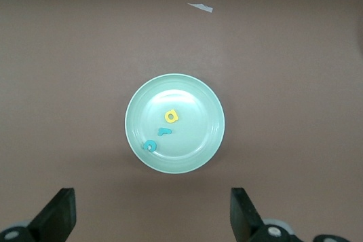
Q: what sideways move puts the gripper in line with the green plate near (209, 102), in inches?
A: right 3.5in
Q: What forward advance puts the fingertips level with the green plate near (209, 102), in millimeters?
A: roughly 369mm
